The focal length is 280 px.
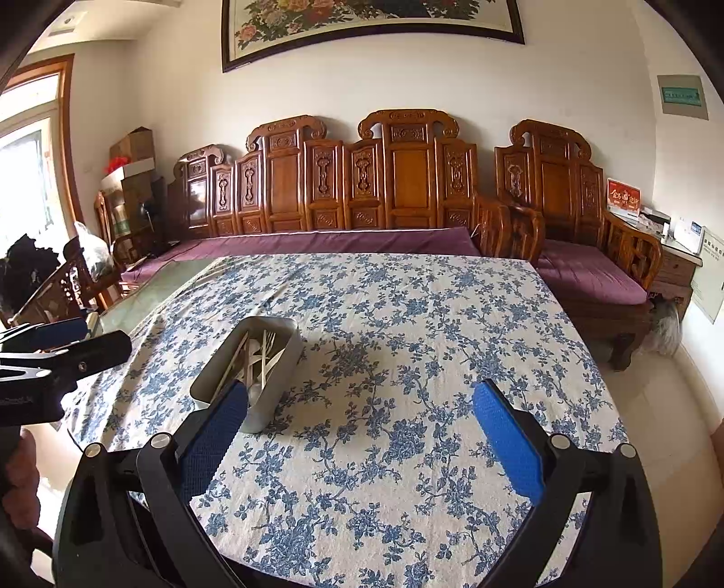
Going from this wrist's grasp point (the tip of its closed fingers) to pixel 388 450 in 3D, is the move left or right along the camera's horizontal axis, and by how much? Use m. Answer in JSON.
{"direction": "right", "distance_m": 0.034}

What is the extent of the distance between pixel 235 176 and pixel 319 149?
0.58 m

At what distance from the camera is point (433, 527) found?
0.722 ft

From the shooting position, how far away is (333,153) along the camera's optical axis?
1336 mm

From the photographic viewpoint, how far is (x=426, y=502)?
0.25 metres

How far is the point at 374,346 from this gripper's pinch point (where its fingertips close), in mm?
359

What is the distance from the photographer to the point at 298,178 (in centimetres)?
142.1

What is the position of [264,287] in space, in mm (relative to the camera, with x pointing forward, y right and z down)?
(706, -252, -46)

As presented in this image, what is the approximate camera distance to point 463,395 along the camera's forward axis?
1.229 ft

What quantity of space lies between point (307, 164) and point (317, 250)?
58.1 centimetres

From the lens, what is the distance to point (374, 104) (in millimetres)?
1204

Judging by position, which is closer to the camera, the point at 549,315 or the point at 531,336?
the point at 531,336

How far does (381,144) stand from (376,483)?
1442mm

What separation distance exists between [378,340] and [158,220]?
6.276 feet

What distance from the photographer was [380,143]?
1.27 metres

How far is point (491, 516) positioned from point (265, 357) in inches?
16.58

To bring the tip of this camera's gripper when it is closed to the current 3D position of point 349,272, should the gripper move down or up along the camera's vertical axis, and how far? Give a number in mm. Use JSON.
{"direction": "up", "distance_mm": 126}

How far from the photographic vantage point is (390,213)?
4.536ft

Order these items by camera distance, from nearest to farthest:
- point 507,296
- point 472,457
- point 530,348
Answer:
point 472,457
point 530,348
point 507,296

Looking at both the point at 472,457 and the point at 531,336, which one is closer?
the point at 472,457

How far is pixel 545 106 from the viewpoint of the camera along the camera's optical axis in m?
0.96

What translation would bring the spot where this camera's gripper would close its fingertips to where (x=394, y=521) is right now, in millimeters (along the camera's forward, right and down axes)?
(103, 35, 196)

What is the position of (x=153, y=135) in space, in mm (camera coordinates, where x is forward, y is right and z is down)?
(1447, -1660, -1368)

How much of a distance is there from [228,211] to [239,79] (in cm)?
91.3

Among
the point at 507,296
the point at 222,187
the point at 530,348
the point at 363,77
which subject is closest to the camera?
the point at 530,348

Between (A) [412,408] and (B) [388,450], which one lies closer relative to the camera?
(B) [388,450]

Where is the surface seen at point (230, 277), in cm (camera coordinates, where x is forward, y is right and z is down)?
(78.6, -39.8, -8.7)
